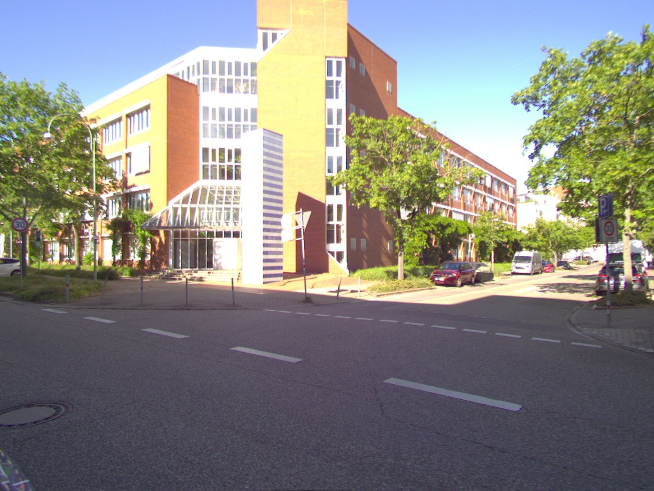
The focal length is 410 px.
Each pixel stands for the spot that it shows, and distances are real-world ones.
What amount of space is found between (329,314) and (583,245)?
7322cm

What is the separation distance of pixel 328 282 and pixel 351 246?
914cm

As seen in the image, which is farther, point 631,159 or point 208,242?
point 208,242

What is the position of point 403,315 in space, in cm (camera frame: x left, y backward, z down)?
(-222, -1197, 197)

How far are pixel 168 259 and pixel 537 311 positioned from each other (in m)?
25.6

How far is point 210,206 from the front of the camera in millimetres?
31258

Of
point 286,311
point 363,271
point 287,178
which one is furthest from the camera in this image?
point 363,271

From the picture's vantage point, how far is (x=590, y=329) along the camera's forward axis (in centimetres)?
995

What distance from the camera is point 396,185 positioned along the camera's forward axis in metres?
18.8

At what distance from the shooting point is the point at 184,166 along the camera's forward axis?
3189 centimetres

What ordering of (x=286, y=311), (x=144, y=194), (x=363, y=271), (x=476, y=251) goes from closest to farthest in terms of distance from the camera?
(x=286, y=311)
(x=363, y=271)
(x=144, y=194)
(x=476, y=251)

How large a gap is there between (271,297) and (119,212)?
83.5ft

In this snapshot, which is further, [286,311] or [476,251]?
[476,251]

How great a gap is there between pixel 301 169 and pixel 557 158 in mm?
16666

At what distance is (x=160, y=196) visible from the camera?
31077mm

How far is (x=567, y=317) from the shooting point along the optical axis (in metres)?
11.9

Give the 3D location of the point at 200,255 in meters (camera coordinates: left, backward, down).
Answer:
(10.36, -32.97, 0.79)

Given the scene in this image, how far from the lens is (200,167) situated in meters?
33.0

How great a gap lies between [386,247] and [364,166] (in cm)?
1465

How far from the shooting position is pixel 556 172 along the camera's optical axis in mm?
14875

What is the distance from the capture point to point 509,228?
36024mm

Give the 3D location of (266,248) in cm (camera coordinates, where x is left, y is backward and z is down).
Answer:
(338, -2248, 15)

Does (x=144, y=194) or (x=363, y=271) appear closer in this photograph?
(x=363, y=271)
